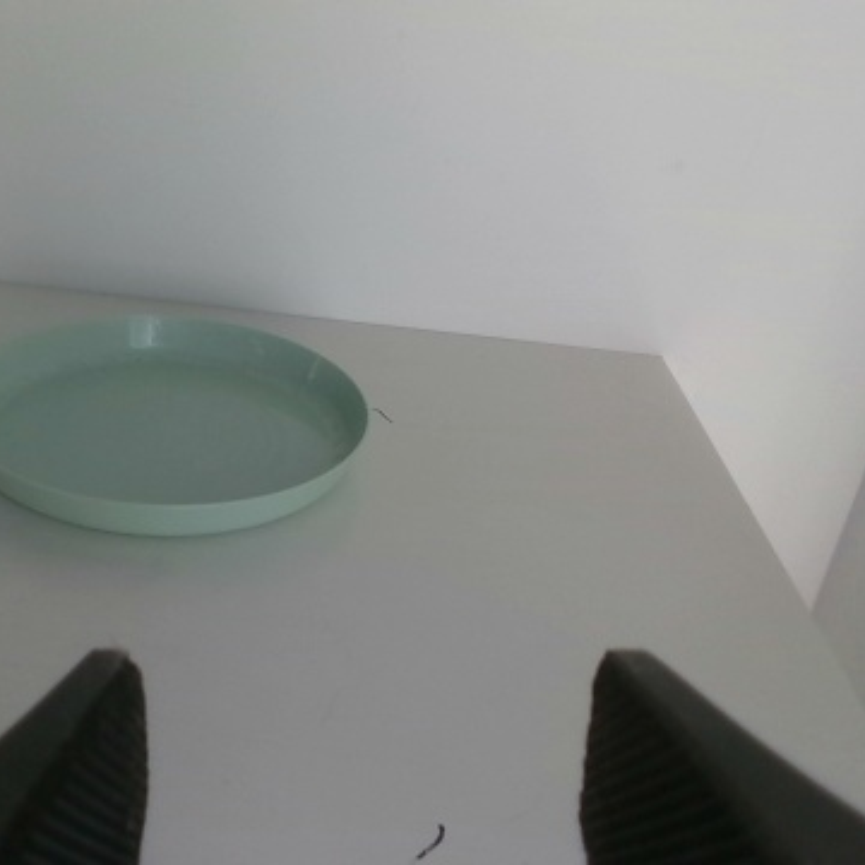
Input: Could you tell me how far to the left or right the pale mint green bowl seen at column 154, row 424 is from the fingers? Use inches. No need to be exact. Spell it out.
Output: left: three inches
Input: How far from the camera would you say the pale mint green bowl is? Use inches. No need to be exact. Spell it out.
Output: twenty inches
